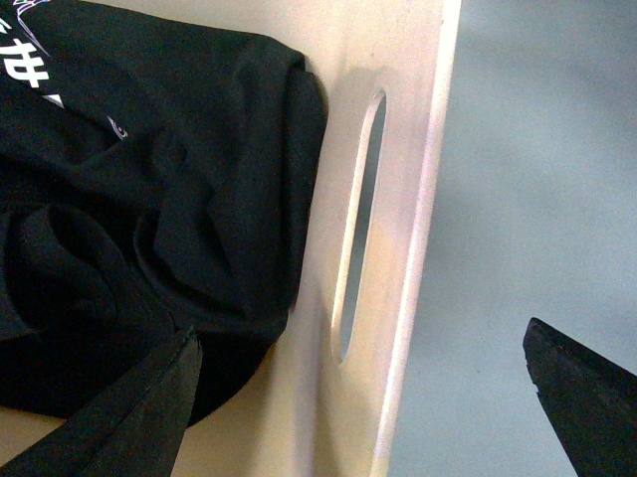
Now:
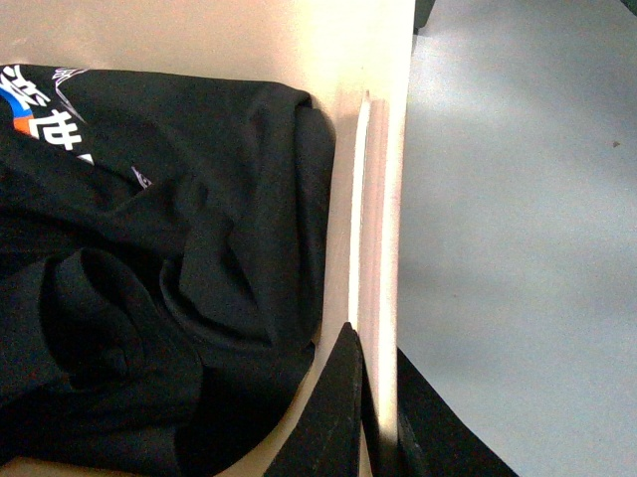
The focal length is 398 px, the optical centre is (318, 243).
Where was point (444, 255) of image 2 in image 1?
[469, 317]
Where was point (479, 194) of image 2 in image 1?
[519, 228]
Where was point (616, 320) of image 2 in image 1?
out of view
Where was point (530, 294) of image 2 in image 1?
hidden
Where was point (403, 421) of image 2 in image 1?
on the gripper
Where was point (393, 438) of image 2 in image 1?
on the gripper
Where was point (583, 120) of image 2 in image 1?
out of view
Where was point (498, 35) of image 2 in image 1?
out of view
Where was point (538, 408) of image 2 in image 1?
out of view
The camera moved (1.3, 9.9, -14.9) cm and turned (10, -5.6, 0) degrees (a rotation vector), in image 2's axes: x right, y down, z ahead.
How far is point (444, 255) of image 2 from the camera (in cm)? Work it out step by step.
Match in image 1: (469, 317)
Lens distortion: small
Without the rotation = (469, 317) rotated by (-10, 5.6, 0) degrees = (525, 397)
Disparity in y = 397 - 255 = 142 px
Pixels from centre = 397 - 243 = 154 px
Depth = (focal length * move down - pixels from centre * move ahead) / disparity = (398 * 9.9 - 154 * (-14.9)) / 142 = (3940.2 - (-2294.6)) / 142 = 6234.8 / 142 = 43.9 cm
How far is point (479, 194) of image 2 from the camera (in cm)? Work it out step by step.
Match in image 1: (519, 228)
Lens distortion: small
Without the rotation = (519, 228) rotated by (-10, 5.6, 0) degrees = (573, 299)
Disparity in y = 299 - 194 = 105 px
Pixels from centre = 299 - 243 = 56 px
Depth = (focal length * move down - pixels from centre * move ahead) / disparity = (398 * 9.9 - 56 * (-14.9)) / 105 = (3940.2 - (-834.4)) / 105 = 4774.6 / 105 = 45.5 cm
